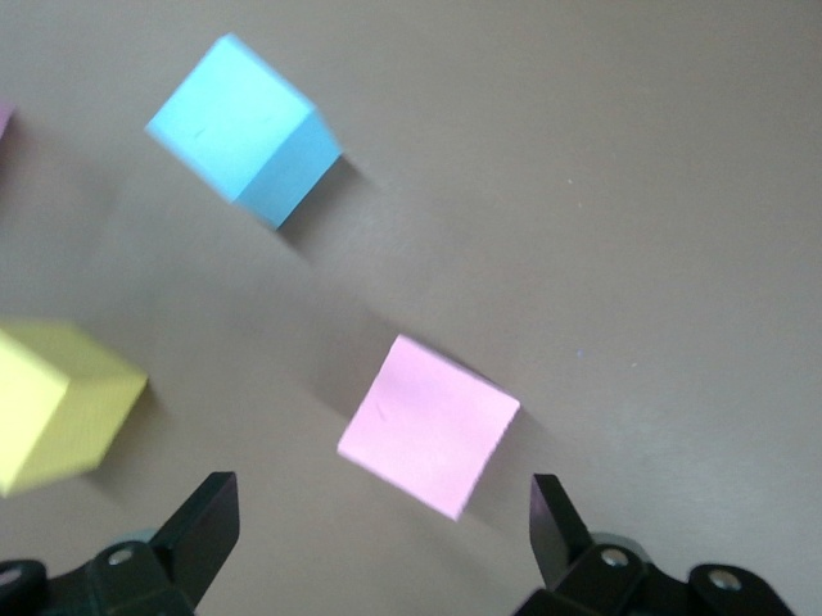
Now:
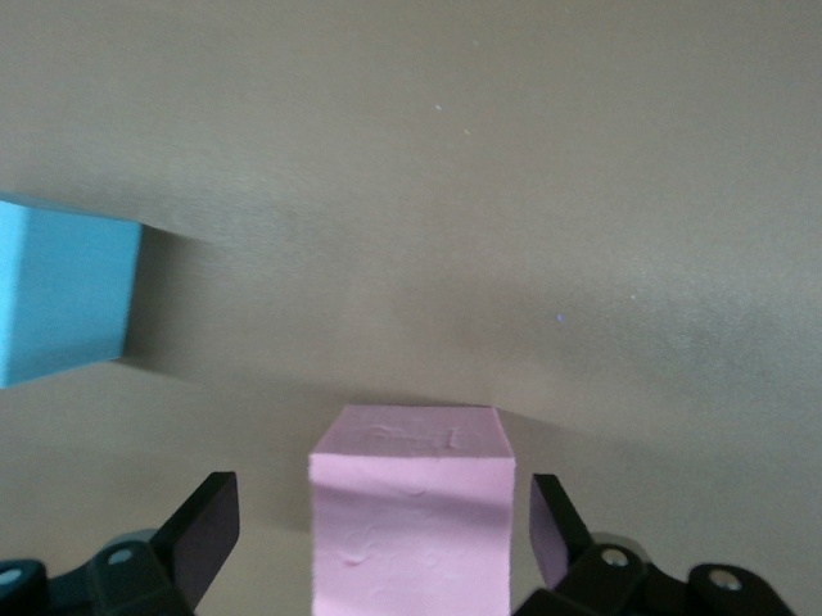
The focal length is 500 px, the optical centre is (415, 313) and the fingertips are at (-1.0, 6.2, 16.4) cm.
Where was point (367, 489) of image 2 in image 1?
[420, 377]
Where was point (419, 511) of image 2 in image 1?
[444, 407]
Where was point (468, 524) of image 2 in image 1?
[469, 430]
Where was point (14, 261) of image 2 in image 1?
[285, 135]
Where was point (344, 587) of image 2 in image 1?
[372, 430]
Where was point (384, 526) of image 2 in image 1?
[416, 406]
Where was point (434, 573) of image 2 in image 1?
[434, 452]
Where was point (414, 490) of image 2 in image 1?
[447, 392]
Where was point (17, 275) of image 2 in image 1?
[279, 146]
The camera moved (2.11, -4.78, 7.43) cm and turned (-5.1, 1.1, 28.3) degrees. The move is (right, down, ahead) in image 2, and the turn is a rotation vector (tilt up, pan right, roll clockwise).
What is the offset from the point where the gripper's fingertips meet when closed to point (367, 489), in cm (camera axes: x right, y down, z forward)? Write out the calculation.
Match in image 1: (420, 377)
Lens distortion: small
Without the rotation = (420, 377) rotated by (5.1, -1.1, -28.3) degrees = (430, 326)
Disparity in y = 326 - 489 = -163 px
Pixels from centre = 326 - 313 = 13 px
Depth = (focal length * move down - pixels from centre * move ahead) / disparity = (500 * (-4.78) - 13 * 7.43) / (-163) = (-2390 - 96.59) / (-163) = -2486.59 / (-163) = 15.3 cm
Right of the camera = (x - centre x) * depth / focal length = (367 - 415) * 15.3 / 500 = -1.5 cm
Down from the camera = (y - centre y) * depth / focal length = (489 - 313) * 15.3 / 500 = 5.4 cm
Offset = (right, down, depth) - fingertips = (-1.5, 5.4, 15.3) - (-1.0, 6.2, 16.4) = (-0.5, -0.8, -1.1) cm
Would the fingertips close on that exact spot? yes
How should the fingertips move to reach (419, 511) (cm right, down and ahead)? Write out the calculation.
Match in image 1: (444, 407)
Lens distortion: small
Without the rotation = (444, 407) rotated by (5.1, -1.1, -28.3) degrees = (464, 341)
Disparity in y = 341 - 511 = -170 px
Pixels from centre = 341 - 313 = 28 px
Depth = (focal length * move down - pixels from centre * move ahead) / disparity = (500 * (-4.78) - 28 * 7.43) / (-170) = (-2390 - 208.04) / (-170) = -2598.04 / (-170) = 15.3 cm
Right of the camera = (x - centre x) * depth / focal length = (419 - 415) * 15.3 / 500 = 0.1 cm
Down from the camera = (y - centre y) * depth / focal length = (511 - 313) * 15.3 / 500 = 6.1 cm
Offset = (right, down, depth) - fingertips = (0.1, 6.1, 15.3) - (-1.0, 6.2, 16.4) = (1.1, -0.1, -1.1) cm
Would the fingertips close on that exact spot? yes
